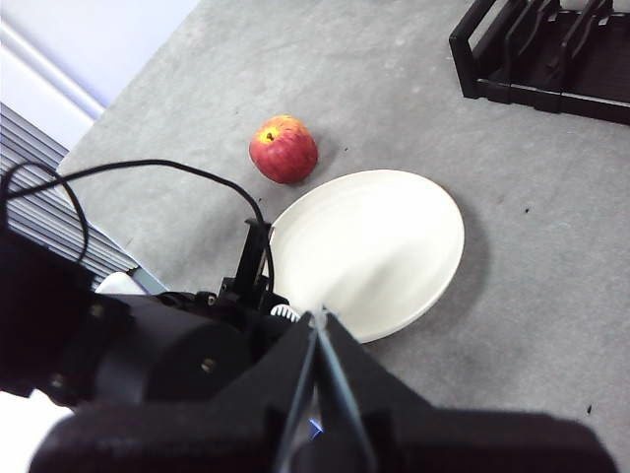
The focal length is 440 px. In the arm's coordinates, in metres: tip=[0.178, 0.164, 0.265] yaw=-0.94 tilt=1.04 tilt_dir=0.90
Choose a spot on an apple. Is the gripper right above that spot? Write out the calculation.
Apple: pixel (283, 150)
Spot straight below the gripper: (461, 454)
Error right in the picture: about -0.129 m
Error up in the picture: about 0.297 m
Picture right, in the arm's axes = (cos(yaw), sin(yaw)) = (cos(-0.94), sin(-0.94)) = (0.590, -0.808)
Picture up, in the arm's axes = (-sin(yaw), cos(yaw)) = (0.808, 0.590)
Move = error right * picture right + error up * picture up = -0.129 * (0.590, -0.808) + 0.297 * (0.808, 0.590) = (0.164, 0.279) m
Goal = tip + move = (0.178, 0.164) + (0.164, 0.279) = (0.342, 0.443) m
Length of the move = sqrt(0.164^2 + 0.279^2) = 0.324 m
Lined up (within 0.02 m)? 0.324 >= 0.02, so no
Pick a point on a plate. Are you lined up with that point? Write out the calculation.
Plate: pixel (379, 246)
Spot straight below the gripper: (461, 454)
Error right in the picture: about -0.047 m
Error up in the picture: about 0.187 m
Picture right, in the arm's axes = (cos(yaw), sin(yaw)) = (cos(-0.94), sin(-0.94)) = (0.590, -0.808)
Picture up, in the arm's axes = (-sin(yaw), cos(yaw)) = (0.808, 0.590)
Move = error right * picture right + error up * picture up = -0.047 * (0.590, -0.808) + 0.187 * (0.808, 0.590) = (0.123, 0.148) m
Goal = tip + move = (0.178, 0.164) + (0.123, 0.148) = (0.301, 0.312) m
Length of the move = sqrt(0.123^2 + 0.148^2) = 0.192 m
Lined up (within 0.02 m)? 0.192 >= 0.02, so no
